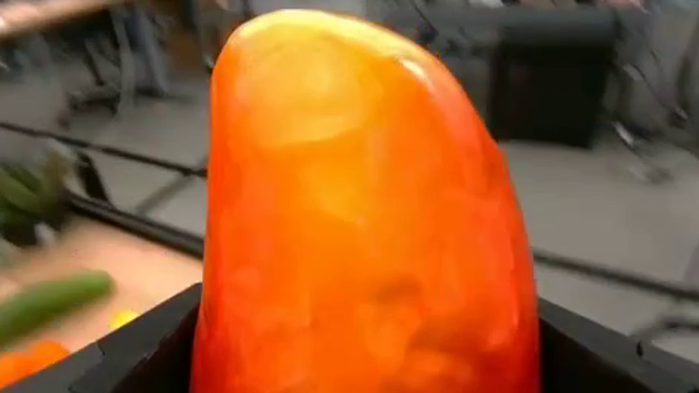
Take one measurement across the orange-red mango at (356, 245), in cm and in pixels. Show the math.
True size ≈ 5.4 cm
Edges: (207, 245), (528, 245)
Size in the image = 528 − 207 = 321 px
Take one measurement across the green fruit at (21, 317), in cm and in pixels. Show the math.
True size ≈ 3.8 cm
Edges: (10, 295), (28, 331)
Size in the image = √((28 − 10)² + (331 − 295)²) = 40 px
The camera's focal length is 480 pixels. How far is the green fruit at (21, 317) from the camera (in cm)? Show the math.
Depth = focal length × true size / size in the image = 480 × 3.8 / 40 = 45.6 cm
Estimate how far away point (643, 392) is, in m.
0.060
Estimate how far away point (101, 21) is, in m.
2.871
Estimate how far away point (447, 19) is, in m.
2.405
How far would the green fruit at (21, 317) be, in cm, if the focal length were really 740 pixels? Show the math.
Depth = focal length × true size / size in the image = 740 × 3.8 / 40 = 70.3 cm
